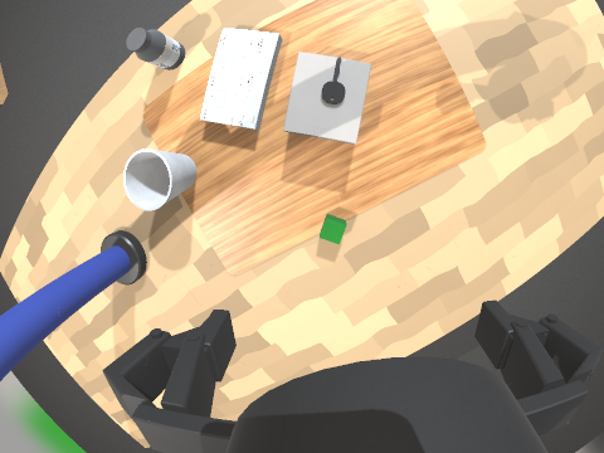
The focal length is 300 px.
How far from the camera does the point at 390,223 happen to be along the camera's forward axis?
1.307ft

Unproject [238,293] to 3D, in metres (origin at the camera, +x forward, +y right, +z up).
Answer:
(0.451, -0.098, -0.103)

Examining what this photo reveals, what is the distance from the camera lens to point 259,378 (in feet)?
1.623

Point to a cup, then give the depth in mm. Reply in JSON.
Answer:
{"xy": [155, 178], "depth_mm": 382}

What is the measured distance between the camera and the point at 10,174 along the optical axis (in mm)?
1523

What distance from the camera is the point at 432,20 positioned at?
1.042 ft

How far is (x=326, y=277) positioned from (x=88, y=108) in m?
0.480

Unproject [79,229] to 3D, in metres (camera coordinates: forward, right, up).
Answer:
(0.458, -0.411, -0.006)

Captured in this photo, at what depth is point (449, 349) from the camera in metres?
1.497

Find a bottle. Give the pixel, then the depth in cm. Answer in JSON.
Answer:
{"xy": [156, 48], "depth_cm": 30.0}

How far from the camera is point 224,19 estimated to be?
34.6 cm

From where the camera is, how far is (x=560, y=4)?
267 millimetres

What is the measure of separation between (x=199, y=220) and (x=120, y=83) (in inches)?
10.20

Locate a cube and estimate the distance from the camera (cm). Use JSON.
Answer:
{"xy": [332, 229], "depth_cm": 37.9}

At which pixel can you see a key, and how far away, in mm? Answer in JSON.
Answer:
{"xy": [334, 87], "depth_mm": 304}

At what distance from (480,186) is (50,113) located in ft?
7.231

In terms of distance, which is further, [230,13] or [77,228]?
[77,228]

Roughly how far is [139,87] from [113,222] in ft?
0.723

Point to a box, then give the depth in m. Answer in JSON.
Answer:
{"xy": [320, 112], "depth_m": 0.316}

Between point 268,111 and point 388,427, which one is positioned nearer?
point 388,427

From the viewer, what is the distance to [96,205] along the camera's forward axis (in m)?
0.441
